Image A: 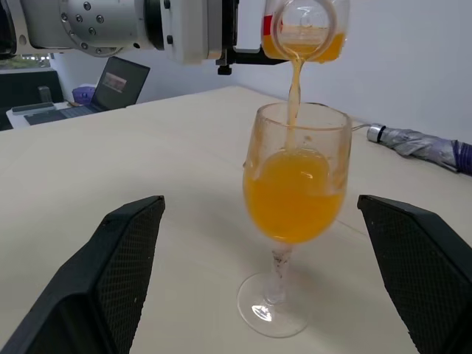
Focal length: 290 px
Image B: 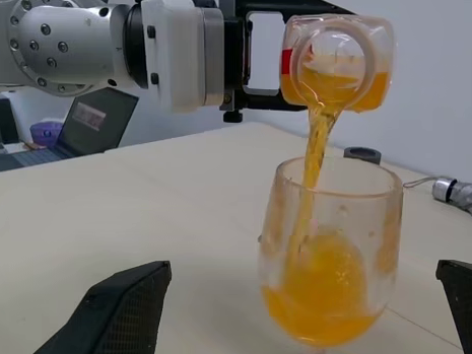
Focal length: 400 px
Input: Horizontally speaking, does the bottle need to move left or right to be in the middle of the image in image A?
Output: Left.
